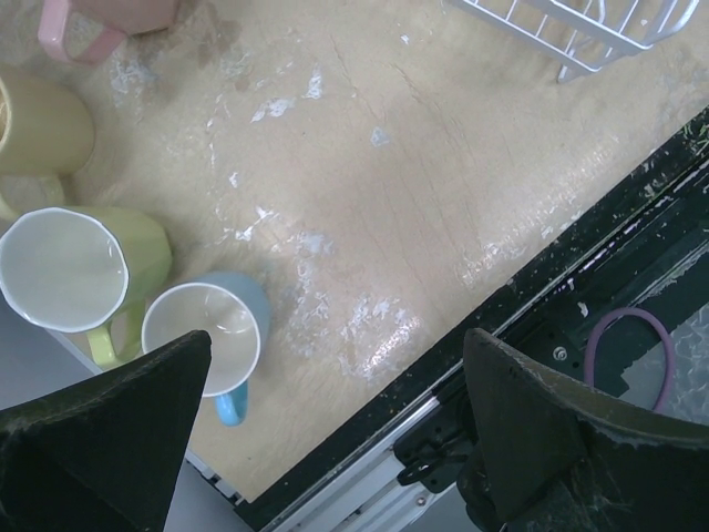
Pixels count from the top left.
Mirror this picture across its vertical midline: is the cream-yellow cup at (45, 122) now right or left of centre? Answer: Right.
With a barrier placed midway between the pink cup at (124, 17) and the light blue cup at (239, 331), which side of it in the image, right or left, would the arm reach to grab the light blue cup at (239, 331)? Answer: Right.
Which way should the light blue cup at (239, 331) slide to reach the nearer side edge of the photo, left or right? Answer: Left.
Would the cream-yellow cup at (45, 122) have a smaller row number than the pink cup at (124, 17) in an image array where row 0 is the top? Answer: No.
